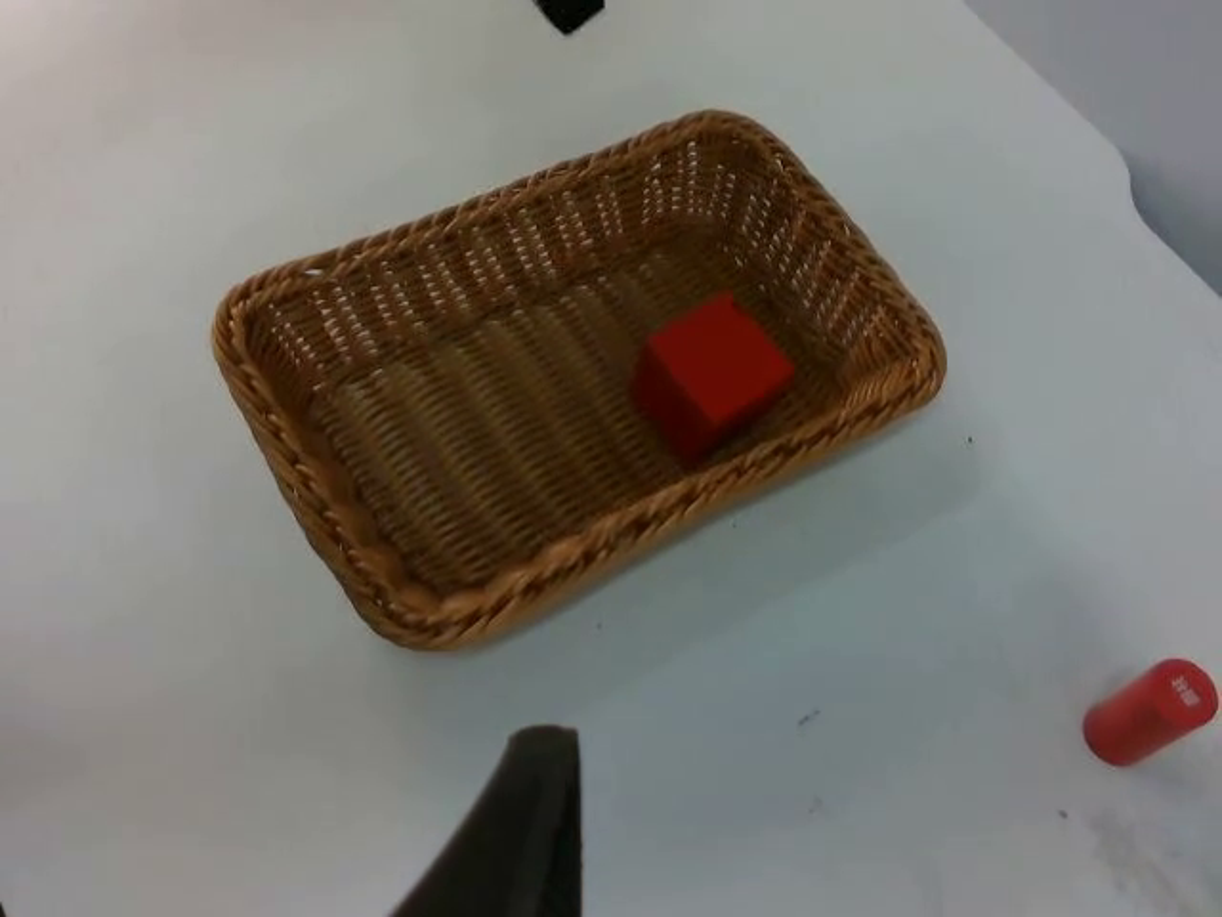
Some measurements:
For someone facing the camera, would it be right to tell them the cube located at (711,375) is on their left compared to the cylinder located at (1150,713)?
no

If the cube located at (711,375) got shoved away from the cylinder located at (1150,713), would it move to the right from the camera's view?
no

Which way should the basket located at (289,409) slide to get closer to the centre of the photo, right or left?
right

